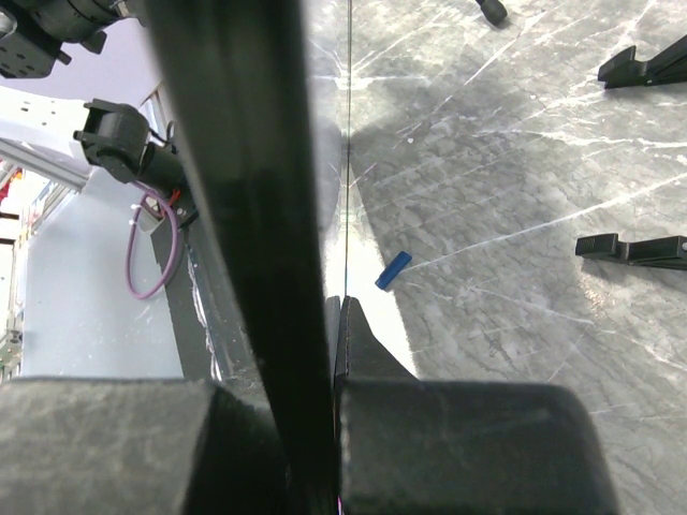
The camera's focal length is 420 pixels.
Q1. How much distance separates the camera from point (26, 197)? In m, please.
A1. 1.011 m

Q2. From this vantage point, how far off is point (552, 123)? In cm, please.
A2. 36.0 cm

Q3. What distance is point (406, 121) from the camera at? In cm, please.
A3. 45.0 cm

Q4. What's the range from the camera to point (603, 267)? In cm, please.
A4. 30.1 cm

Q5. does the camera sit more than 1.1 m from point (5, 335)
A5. no

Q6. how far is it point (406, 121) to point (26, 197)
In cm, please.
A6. 101.6 cm

